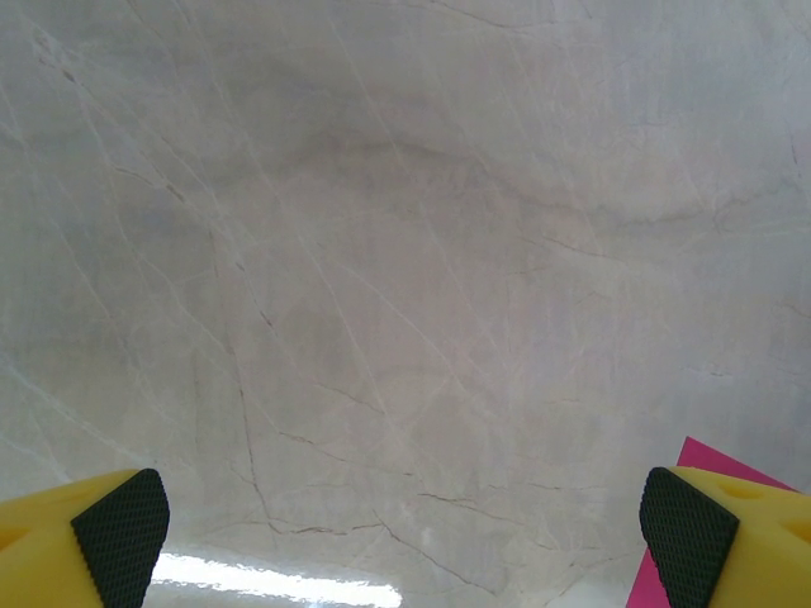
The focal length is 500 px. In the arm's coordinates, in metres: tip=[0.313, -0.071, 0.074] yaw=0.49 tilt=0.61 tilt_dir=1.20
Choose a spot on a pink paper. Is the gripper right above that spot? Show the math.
Pink paper: at (697, 455)
Where the gripper would land: (306, 416)
Offset right in the image ~ 0.185 m
Offset up in the image ~ -0.044 m
Image right, in the arm's axes = (cos(yaw), sin(yaw)) = (cos(0.49), sin(0.49)) = (0.882, 0.471)
Image up, in the arm's axes = (-sin(yaw), cos(yaw)) = (-0.471, 0.882)
Move = offset right * image right + offset up * image up = 0.185 * (0.882, 0.471) + (-0.044) * (-0.471, 0.882) = (0.184, 0.048) m
New position = tip + move = (0.313, -0.071) + (0.184, 0.048) = (0.497, -0.023) m
Length of the move = sqrt(0.184**2 + 0.048**2) = 0.190 m
Lined up (within 0.02 m)? 0.190 >= 0.02, so no
